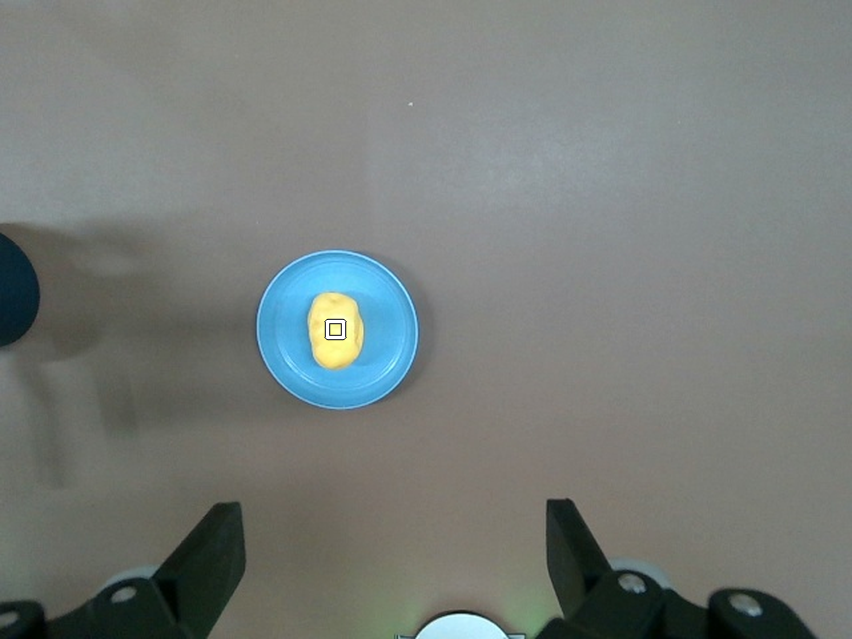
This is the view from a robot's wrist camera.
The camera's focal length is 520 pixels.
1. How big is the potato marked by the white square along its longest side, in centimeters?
about 8.9 cm
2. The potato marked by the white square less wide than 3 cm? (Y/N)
N
